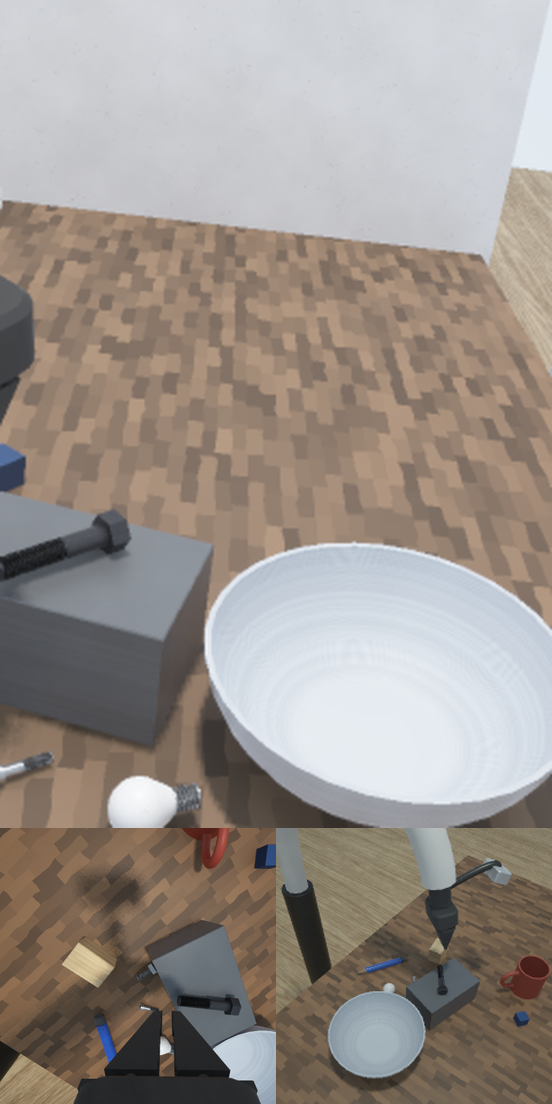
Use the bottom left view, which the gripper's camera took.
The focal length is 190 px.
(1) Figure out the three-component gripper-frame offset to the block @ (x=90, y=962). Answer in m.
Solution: 0.086 to the left, 0.016 up and 0.067 forward
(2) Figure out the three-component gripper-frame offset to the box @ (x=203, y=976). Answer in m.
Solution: 0.040 to the right, 0.005 up and 0.058 forward
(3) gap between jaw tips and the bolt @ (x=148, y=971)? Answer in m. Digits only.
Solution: 0.108
